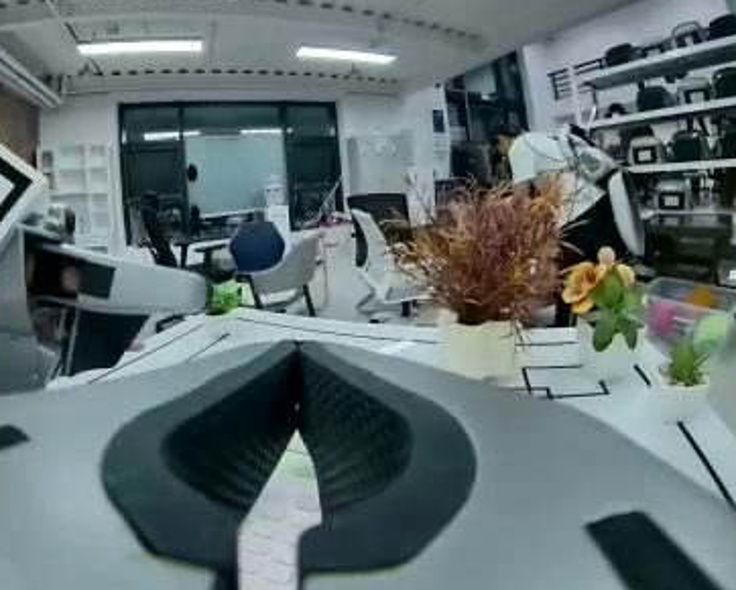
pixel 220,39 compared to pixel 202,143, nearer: pixel 220,39
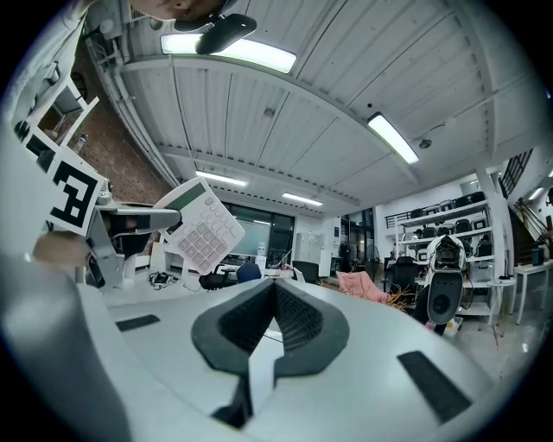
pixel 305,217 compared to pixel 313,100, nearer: pixel 313,100
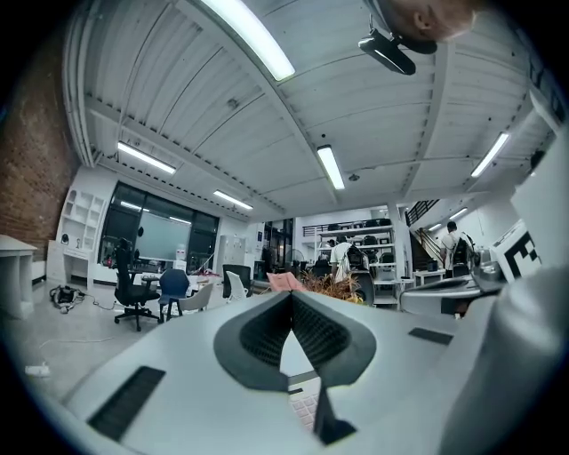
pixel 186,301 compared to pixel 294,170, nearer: pixel 186,301
